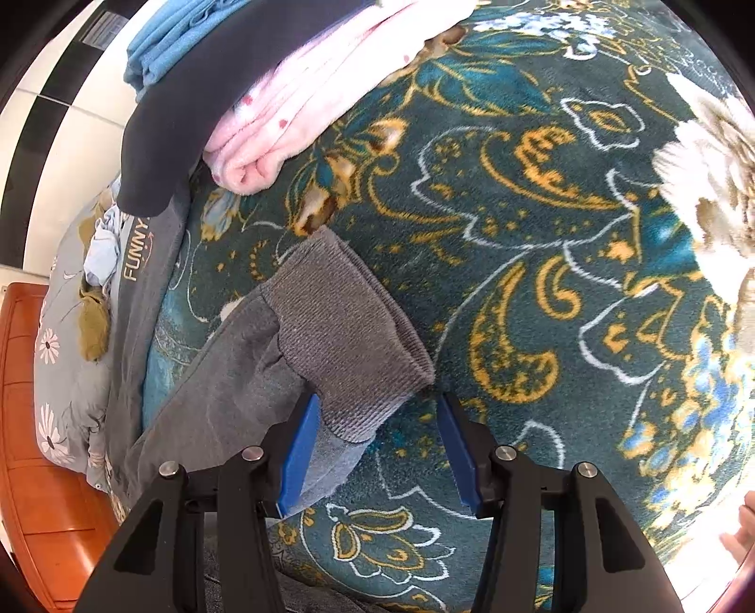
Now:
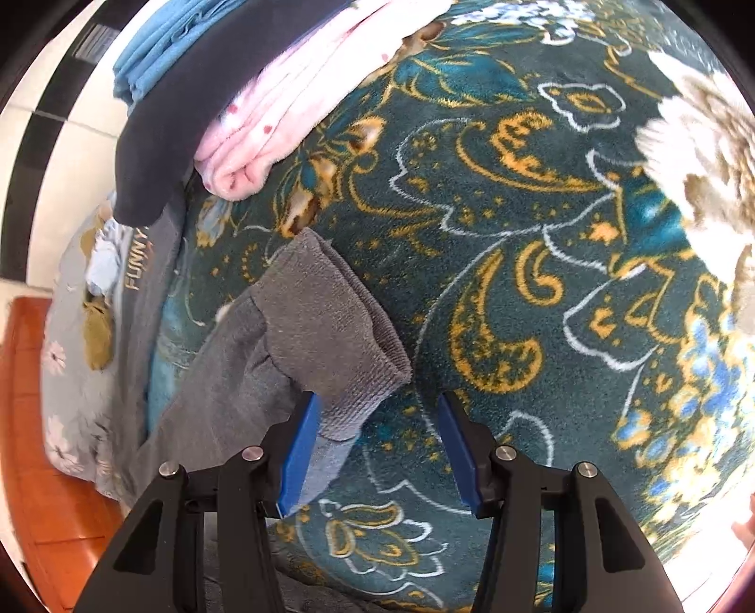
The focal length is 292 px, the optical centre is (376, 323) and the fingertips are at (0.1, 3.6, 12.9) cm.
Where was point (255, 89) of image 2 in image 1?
[272, 81]
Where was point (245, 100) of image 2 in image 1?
[261, 92]
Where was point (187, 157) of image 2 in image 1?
[198, 147]
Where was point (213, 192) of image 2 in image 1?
[222, 184]
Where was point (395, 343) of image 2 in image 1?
[417, 344]
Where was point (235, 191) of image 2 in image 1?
[246, 185]
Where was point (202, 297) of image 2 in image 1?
[205, 293]
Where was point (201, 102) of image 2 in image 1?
[217, 90]
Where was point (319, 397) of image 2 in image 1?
[337, 397]
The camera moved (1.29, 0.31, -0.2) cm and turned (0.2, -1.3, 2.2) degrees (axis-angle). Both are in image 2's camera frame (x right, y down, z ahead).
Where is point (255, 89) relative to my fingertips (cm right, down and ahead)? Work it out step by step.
Same point in image 1: (272, 81)
Lens distortion: too large to triangulate
Estimated depth ≈ 16.3 cm
Right of the camera ≈ -9.9 cm
Down from the camera ≈ -19.0 cm
From the fingertips = (right, down, depth) - fingertips = (-9.9, -19.0, 16.3) - (0.1, 3.6, 12.9) = (-10.0, -22.6, 3.4) cm
Would the fingertips close on that exact spot? no
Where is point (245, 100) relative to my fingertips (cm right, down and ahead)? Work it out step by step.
Same point in image 1: (261, 92)
Lens distortion: too large to triangulate
Estimated depth ≈ 16.8 cm
Right of the camera ≈ -10.8 cm
Down from the camera ≈ -18.3 cm
From the fingertips = (right, down, depth) - fingertips = (-10.8, -18.3, 16.8) - (0.1, 3.6, 12.9) = (-10.9, -21.9, 3.9) cm
Would the fingertips close on that exact spot? no
